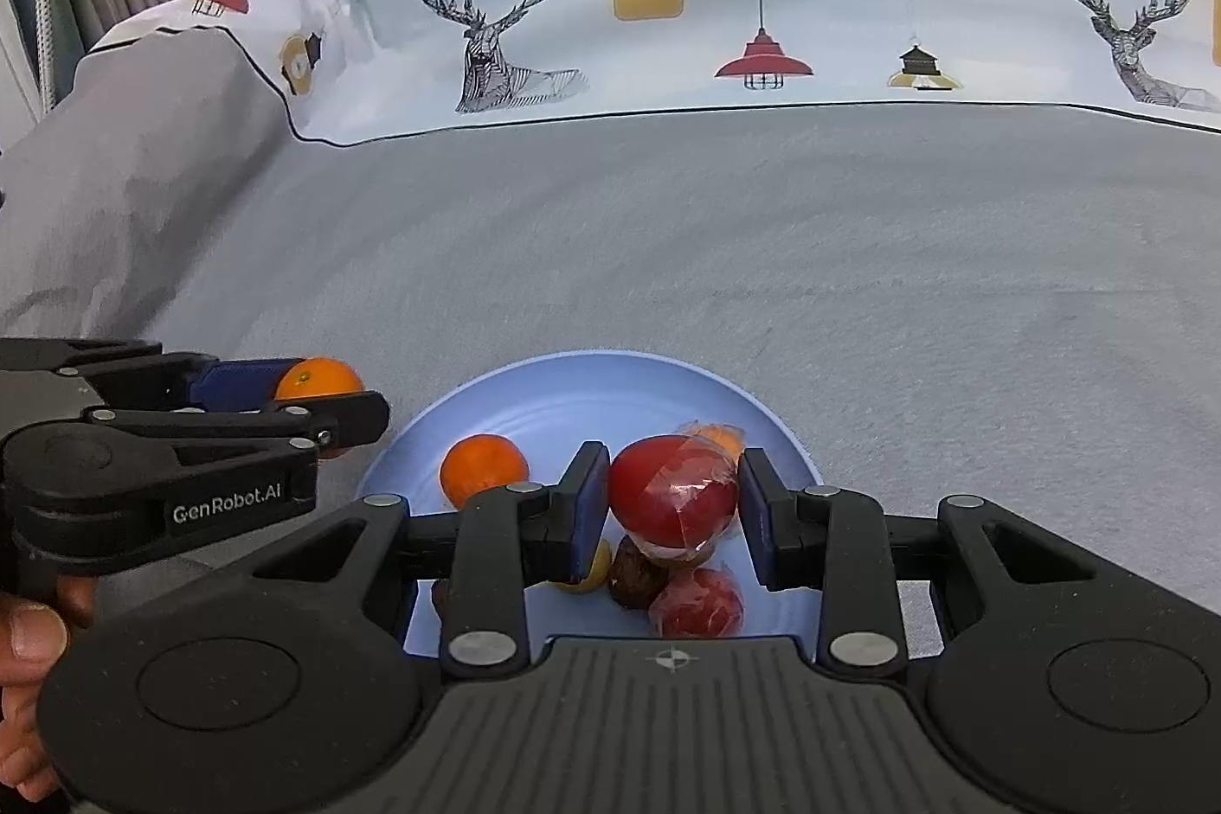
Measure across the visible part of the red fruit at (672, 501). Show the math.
Physical span ≈ 2.5 cm
Opposite edges: (672, 435), (672, 548)
Span in pixels = 548 - 435 = 113 px
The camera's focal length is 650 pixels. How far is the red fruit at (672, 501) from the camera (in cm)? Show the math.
Depth = focal length × physical span / span in pixels = 650 × 2.5 / 113 = 14.4 cm
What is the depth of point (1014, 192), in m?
0.380
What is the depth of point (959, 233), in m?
0.360
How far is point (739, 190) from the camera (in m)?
0.410
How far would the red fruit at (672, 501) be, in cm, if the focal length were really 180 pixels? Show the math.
Depth = focal length × physical span / span in pixels = 180 × 2.5 / 113 = 4.0 cm
